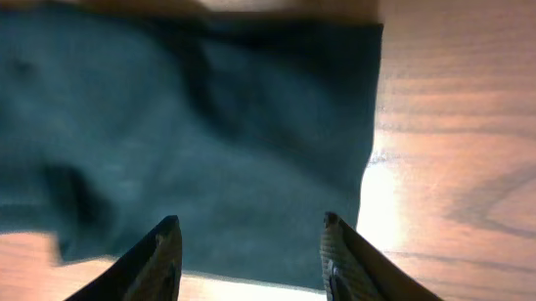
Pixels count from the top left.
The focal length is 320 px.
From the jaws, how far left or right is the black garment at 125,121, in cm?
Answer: Left 6.2 cm
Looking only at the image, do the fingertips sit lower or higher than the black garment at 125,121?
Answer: Lower
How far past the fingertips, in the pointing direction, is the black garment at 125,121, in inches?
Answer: Around 2.8 in
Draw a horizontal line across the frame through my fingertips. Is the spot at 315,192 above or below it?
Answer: Above
